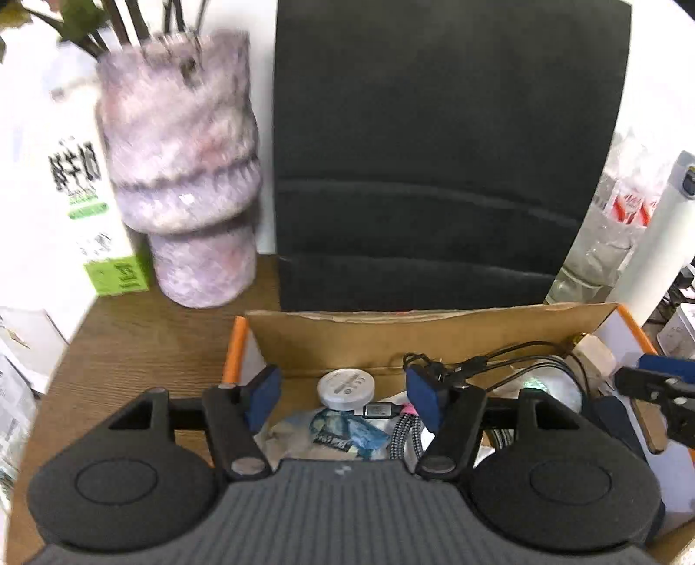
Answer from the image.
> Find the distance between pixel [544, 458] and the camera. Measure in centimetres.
5.4
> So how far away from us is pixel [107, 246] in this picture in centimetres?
25.7
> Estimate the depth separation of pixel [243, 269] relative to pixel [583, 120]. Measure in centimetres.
13.1
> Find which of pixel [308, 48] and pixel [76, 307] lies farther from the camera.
pixel [76, 307]
